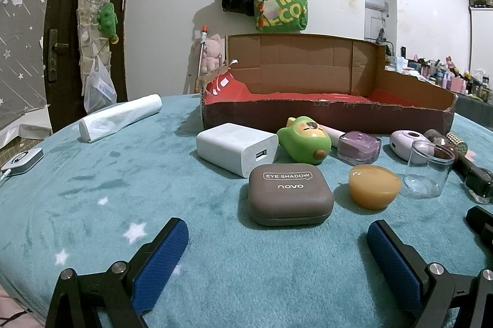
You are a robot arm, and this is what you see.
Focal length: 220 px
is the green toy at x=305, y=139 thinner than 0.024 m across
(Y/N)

N.

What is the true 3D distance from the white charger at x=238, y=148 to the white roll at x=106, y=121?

0.24 m.

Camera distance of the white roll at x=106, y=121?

0.24 m.

